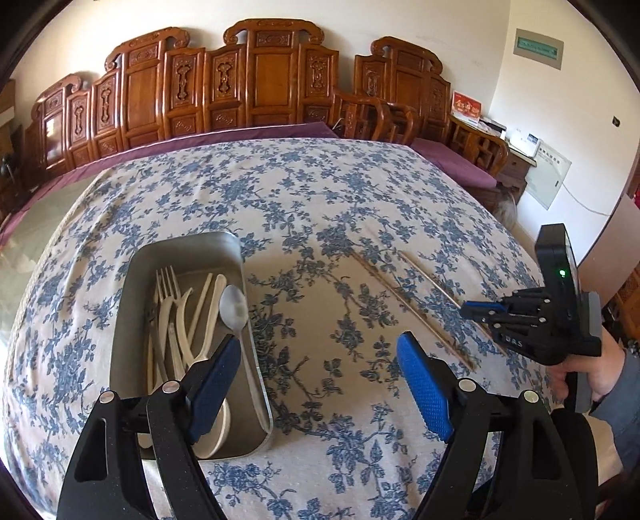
Prompt: Is the fork @ (166, 288) nearer to the camera than pixel (397, 463), or the other way round?
(A) the fork @ (166, 288)
(B) pixel (397, 463)
Response: (B) pixel (397, 463)

Prompt: which one is more distant pixel (421, 219) or the metal spoon @ (234, 308)
(A) the metal spoon @ (234, 308)
(B) pixel (421, 219)
Response: (B) pixel (421, 219)

Prompt: Pixel (310, 450): less than 40 cm from camera?
(A) No
(B) Yes
Response: (B) Yes

